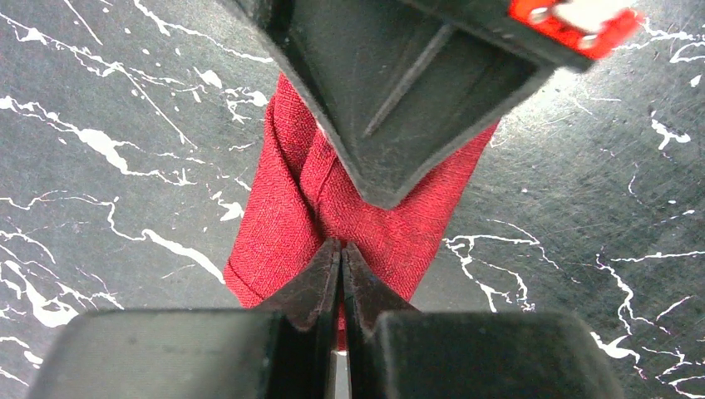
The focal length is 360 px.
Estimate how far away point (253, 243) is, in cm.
15.0
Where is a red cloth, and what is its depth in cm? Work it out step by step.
Position in the image: (307, 207)
Edge pixels: (252, 185), (442, 235)
Span in pixels = sqrt((442 - 252)**2 + (235 - 185)**2) = 196 px
Real span ~ 8.0 cm
Depth = focal length * real span / span in pixels = 360 * 8.0 / 196 = 14.7 cm
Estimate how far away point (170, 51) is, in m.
0.152
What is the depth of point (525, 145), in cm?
14.6
